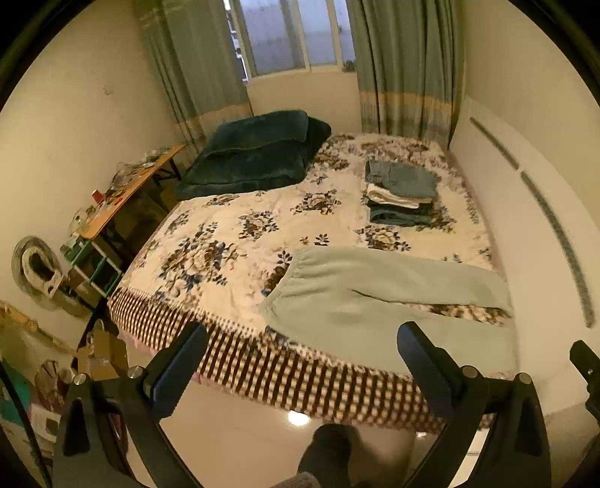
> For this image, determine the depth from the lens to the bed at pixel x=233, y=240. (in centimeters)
It's about 107.7 centimeters away.
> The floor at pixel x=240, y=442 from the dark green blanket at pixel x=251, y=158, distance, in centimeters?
That's roughly 164.6 centimeters.
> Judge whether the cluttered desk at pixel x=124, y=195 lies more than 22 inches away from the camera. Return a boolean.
true
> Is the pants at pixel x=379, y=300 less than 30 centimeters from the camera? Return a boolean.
false
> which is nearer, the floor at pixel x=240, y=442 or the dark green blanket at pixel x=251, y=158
the floor
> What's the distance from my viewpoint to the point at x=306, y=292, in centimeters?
80.2 centimeters.
